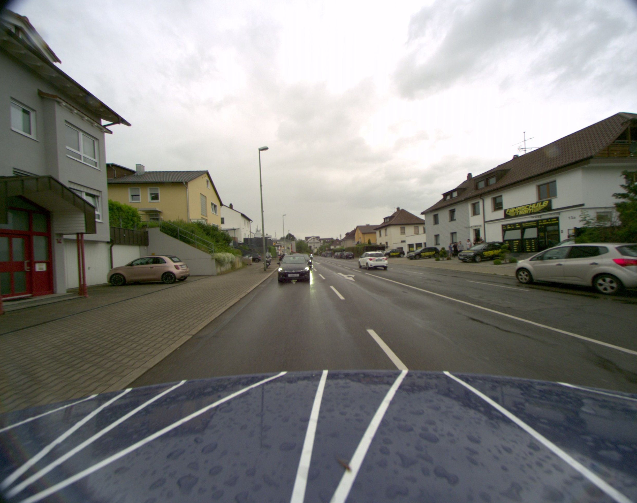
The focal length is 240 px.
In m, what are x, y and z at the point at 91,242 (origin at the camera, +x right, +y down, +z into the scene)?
(-11.46, -0.45, 12.35)

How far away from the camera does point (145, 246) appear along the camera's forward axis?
1705cm

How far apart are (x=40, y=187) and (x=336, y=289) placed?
10108mm

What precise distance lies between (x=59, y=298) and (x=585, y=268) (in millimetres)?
17544

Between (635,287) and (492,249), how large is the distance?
13.9m

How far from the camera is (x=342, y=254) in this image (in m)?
53.6

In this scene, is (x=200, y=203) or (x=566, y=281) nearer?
(x=566, y=281)

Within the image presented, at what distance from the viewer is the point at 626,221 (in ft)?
29.6

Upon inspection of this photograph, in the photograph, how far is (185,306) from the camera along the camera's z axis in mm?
7522

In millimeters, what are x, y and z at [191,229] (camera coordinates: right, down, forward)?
(-9954, -1770, 18963)

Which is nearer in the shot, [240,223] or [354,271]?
[354,271]

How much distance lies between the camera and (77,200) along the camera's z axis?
27.8 ft

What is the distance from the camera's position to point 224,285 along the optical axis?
1207 cm

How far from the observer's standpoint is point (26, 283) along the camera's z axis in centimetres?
786

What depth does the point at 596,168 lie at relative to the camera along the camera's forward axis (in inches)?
600

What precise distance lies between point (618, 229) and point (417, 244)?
29.3m

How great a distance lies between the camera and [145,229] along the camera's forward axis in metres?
17.3

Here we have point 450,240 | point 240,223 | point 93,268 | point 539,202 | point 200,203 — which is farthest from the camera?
point 240,223

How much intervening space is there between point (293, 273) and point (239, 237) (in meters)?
37.4

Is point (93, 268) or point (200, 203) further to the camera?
point (200, 203)

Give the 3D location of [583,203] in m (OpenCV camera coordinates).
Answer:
(17.79, -3.23, 15.17)

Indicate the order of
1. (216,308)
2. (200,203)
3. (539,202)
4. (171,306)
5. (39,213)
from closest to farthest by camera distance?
(216,308) → (171,306) → (39,213) → (539,202) → (200,203)

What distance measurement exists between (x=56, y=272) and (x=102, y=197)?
620 centimetres
